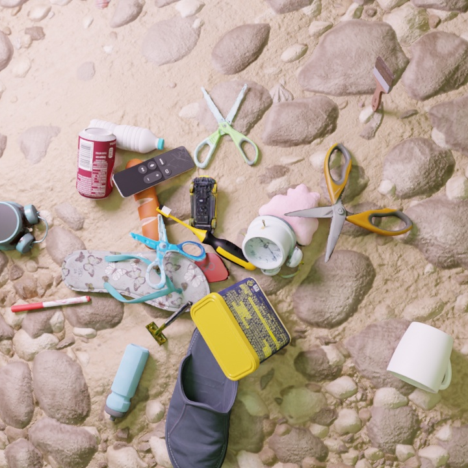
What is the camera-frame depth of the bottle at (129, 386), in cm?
100.4
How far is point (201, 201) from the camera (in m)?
1.016
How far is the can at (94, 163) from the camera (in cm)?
102.5
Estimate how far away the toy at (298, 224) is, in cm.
100.4
